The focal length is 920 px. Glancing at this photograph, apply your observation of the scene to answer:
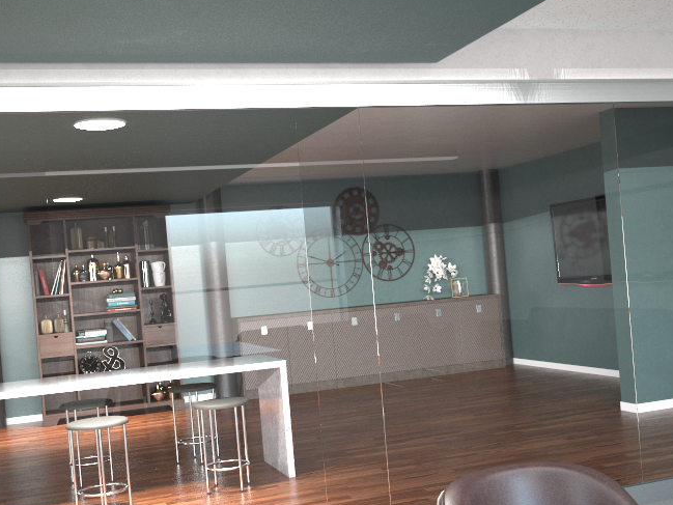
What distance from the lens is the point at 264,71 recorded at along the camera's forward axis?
3.66 meters

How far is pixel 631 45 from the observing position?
4227 mm

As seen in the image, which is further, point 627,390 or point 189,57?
point 627,390

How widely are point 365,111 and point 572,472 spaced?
2317 millimetres

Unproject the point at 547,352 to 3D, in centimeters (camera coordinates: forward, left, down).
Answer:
(411, -95, 45)

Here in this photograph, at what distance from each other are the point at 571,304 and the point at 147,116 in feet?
6.69

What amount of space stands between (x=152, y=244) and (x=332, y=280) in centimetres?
74

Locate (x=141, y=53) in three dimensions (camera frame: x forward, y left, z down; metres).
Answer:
(3.34, 0.70, -0.71)

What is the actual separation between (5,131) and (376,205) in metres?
1.48

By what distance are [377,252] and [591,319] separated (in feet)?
3.59

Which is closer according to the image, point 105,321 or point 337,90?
point 105,321

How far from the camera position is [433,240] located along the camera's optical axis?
3963 mm

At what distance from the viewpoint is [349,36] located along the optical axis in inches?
131

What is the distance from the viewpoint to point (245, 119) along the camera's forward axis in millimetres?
3723

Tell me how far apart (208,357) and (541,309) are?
152 centimetres

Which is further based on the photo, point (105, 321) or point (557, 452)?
point (557, 452)

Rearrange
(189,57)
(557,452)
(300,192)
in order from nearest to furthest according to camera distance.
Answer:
(189,57) < (300,192) < (557,452)

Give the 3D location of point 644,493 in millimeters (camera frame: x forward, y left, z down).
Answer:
(4226, -1437, 1122)

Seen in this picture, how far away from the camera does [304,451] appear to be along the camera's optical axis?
3734mm

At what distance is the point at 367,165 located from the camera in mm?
3883

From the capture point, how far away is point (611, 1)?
3728mm

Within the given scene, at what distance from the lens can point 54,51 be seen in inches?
127

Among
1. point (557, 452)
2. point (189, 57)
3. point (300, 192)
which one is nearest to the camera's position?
point (189, 57)
